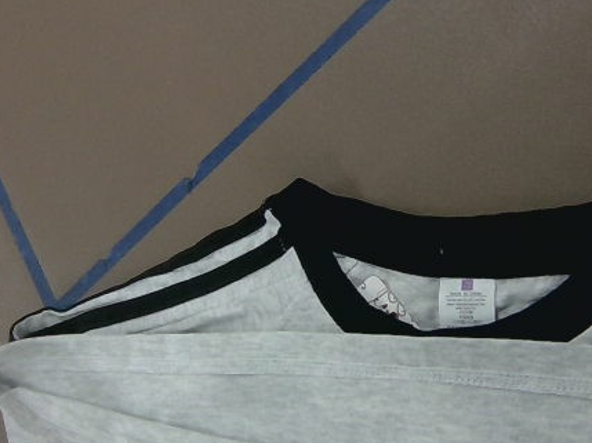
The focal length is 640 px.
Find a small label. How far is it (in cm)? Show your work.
Pixel: (465, 297)
Edge pixels: (439, 302), (494, 302)
Span in pixels = 494 - 439 = 55 px
Actual span ≈ 2.5 cm
Distance = focal length * actual span / span in pixels = 640 * 2.5 / 55 = 29.1 cm
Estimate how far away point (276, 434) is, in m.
0.318
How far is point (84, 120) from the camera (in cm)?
41.3
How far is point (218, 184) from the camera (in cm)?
35.9
